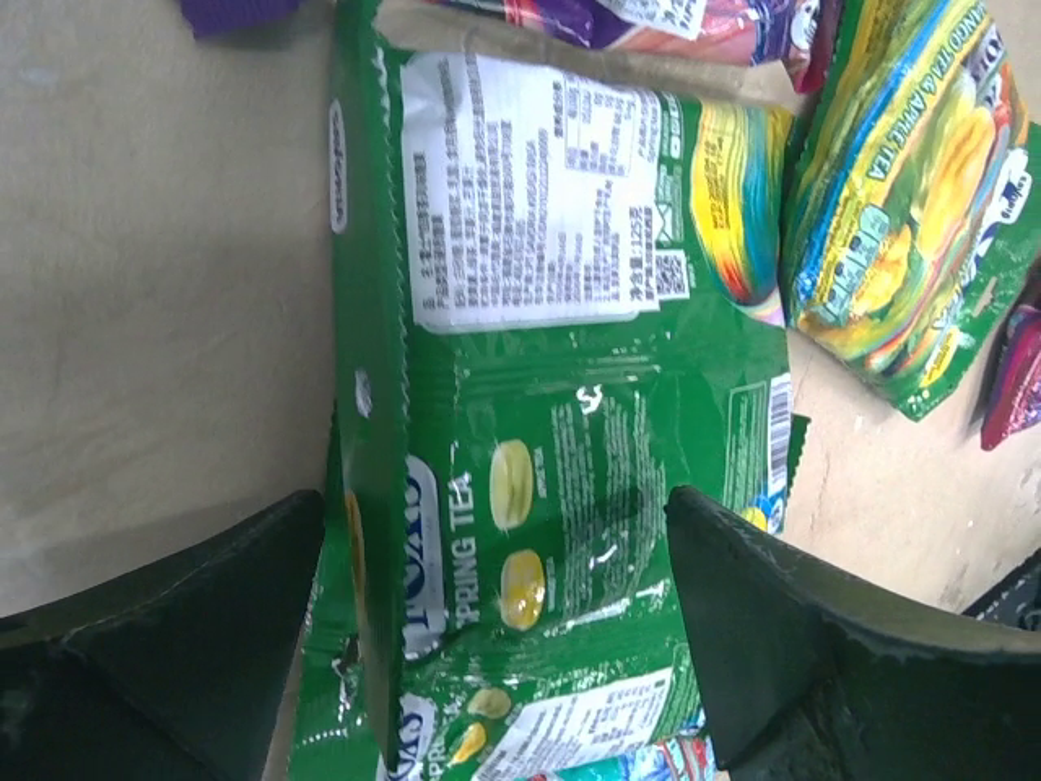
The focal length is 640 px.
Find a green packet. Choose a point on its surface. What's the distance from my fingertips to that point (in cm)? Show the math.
Where the fingertips would meet: pixel (493, 502), depth ≈ 14.8 cm
Green packet: pixel (555, 358), depth ≈ 13.6 cm
Forward = object depth − fingertip depth = 13.6 − 14.8 = -1.2 cm
Right of the fingertips ≈ 1.4 cm
Down from the fingertips ≈ -3.3 cm
Straight-line distance = √(forward² + right² + down²) = √((-1.2)² + 1.4² + (-3.3)²) = 3.8 cm
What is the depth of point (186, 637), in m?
0.087
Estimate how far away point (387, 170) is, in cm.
11.1
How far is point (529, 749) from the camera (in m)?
0.185
